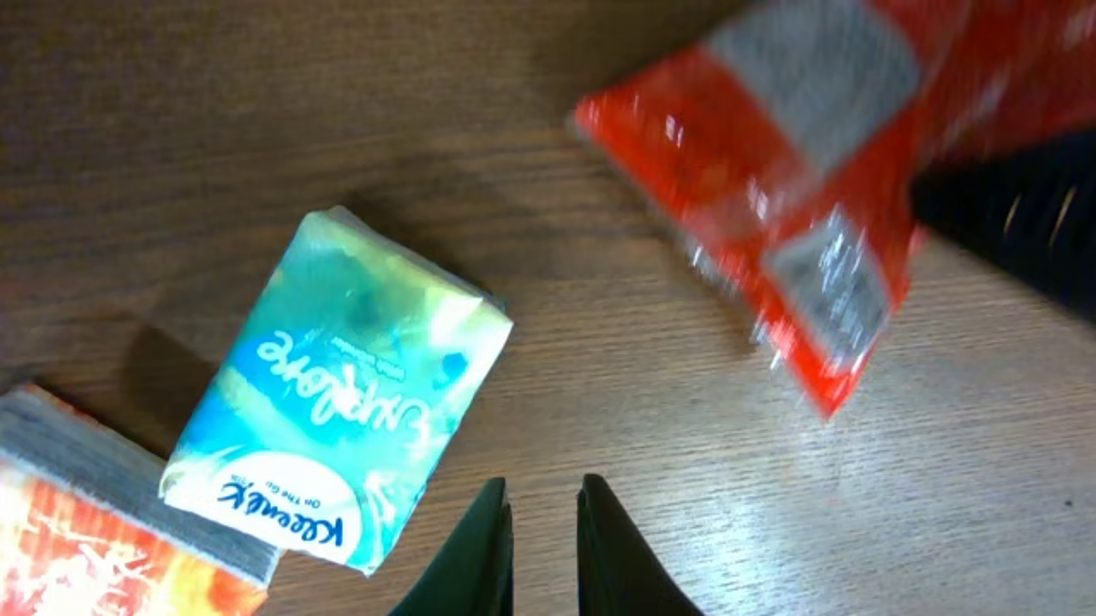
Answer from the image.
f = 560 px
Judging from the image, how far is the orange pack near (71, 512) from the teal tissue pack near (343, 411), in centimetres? 5.9 centimetres
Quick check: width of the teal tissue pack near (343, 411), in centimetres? 5.2 centimetres
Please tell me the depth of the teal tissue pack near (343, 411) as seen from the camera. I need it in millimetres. 126 millimetres
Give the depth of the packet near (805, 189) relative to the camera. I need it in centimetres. 15.9 centimetres
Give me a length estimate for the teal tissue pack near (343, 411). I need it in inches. 2.9 inches
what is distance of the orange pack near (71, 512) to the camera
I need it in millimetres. 117 millimetres
